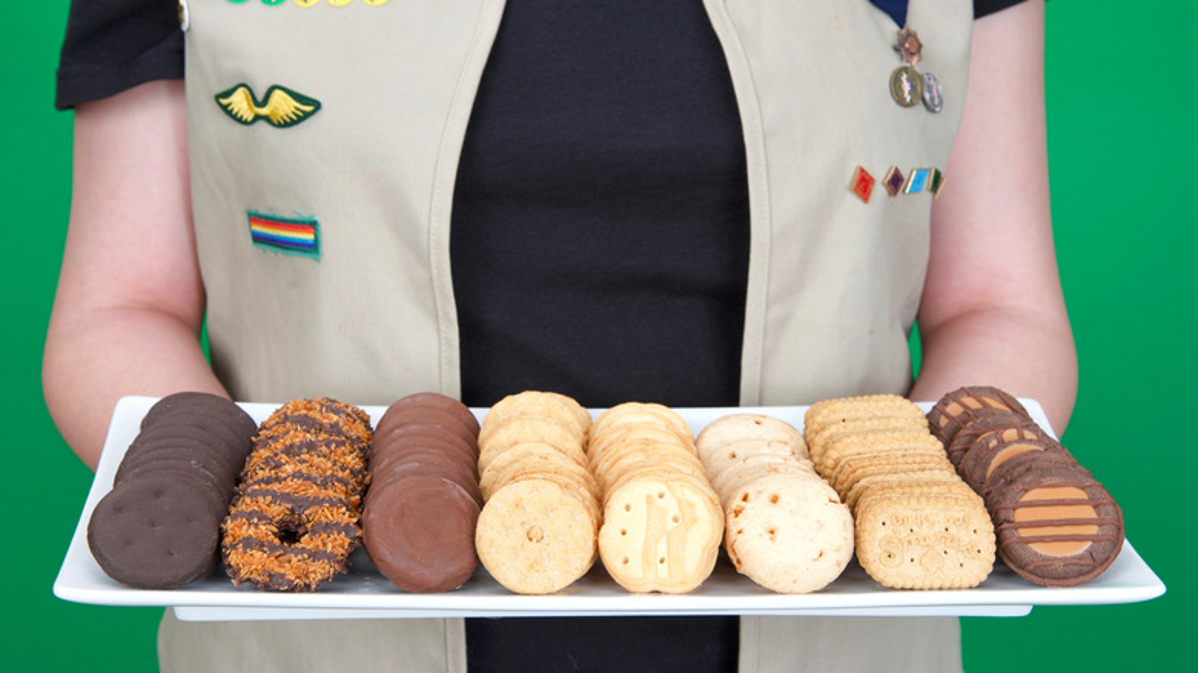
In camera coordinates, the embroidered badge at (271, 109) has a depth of 72 centimeters.
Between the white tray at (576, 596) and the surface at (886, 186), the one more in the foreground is the white tray at (576, 596).
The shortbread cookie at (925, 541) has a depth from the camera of 61 centimeters.
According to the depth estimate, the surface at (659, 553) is 61 centimeters from the camera.
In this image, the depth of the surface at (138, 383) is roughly 74 centimeters.
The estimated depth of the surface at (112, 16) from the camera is 74 centimeters.
